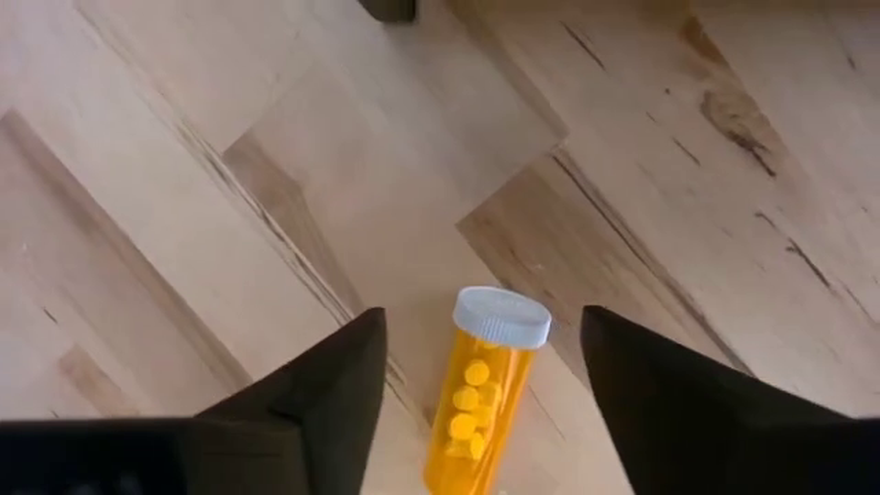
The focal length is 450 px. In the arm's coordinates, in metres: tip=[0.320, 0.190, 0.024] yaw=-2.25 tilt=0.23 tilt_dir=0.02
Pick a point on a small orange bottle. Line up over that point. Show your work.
Small orange bottle: at (475, 392)
Going straight down, the gripper lands at: (493, 310)
Offset right in the picture ~ -0.004 m
Offset up in the picture ~ -0.027 m
Picture right, in the arm's axes = (cos(yaw), sin(yaw)) = (cos(-2.25), sin(-2.25)) = (-0.628, -0.778)
Picture up, in the arm's axes = (-sin(yaw), cos(yaw)) = (0.778, -0.628)
Move = offset right * picture right + offset up * picture up = -0.004 * (-0.628, -0.778) + (-0.027) * (0.778, -0.628) = (-0.018, 0.020) m
Goal = tip + move = (0.320, 0.190) + (-0.018, 0.020) = (0.302, 0.210) m
Distance to move = sqrt((-0.018)**2 + 0.020**2) = 0.027 m
Already lined up (within 0.02 m)? 0.027 >= 0.02, so no
